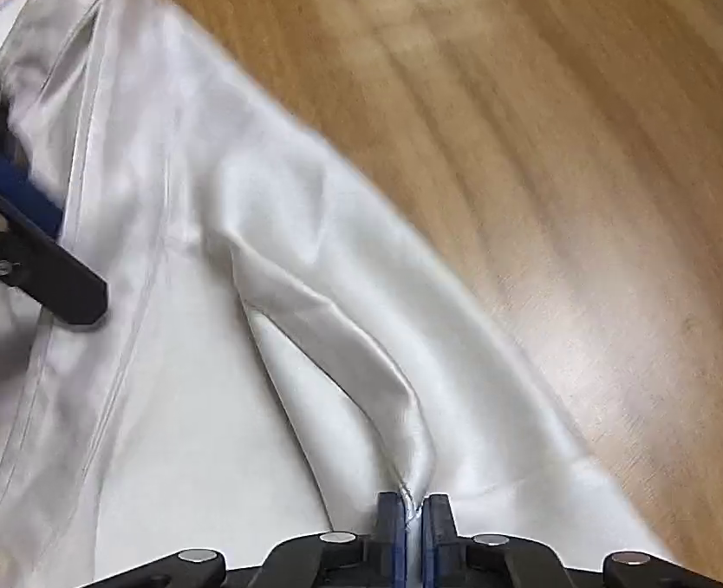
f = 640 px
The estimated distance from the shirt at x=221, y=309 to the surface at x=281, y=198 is 0.045 m.
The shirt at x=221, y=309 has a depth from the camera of 0.214 m.
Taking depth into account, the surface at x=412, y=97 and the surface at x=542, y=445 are 0.150 m apart.
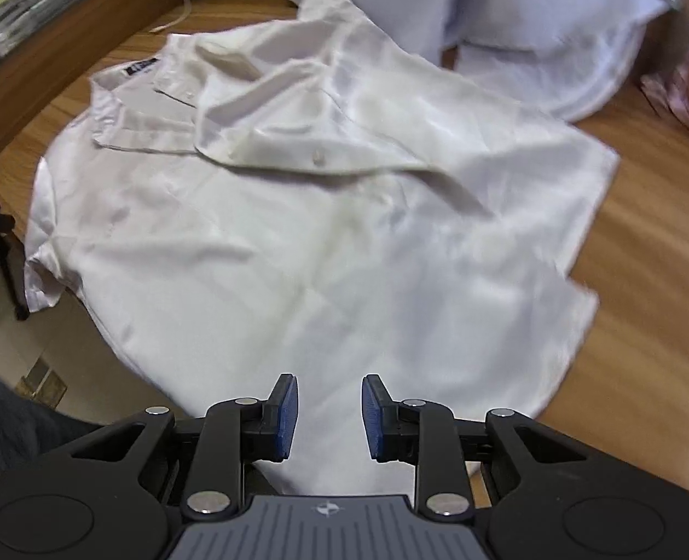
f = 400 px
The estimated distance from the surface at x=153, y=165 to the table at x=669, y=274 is 0.546 m.
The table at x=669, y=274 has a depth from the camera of 0.303 m.
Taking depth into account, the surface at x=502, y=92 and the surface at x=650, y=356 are 0.325 m apart.
